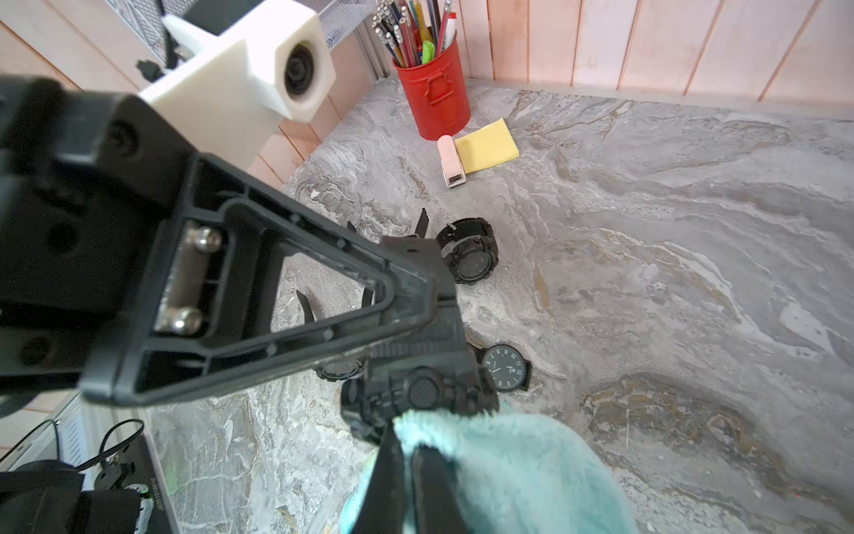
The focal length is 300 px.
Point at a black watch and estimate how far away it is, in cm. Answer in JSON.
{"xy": [473, 256], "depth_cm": 32.1}
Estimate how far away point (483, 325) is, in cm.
31.8
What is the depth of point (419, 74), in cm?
41.4
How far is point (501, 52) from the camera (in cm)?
51.3
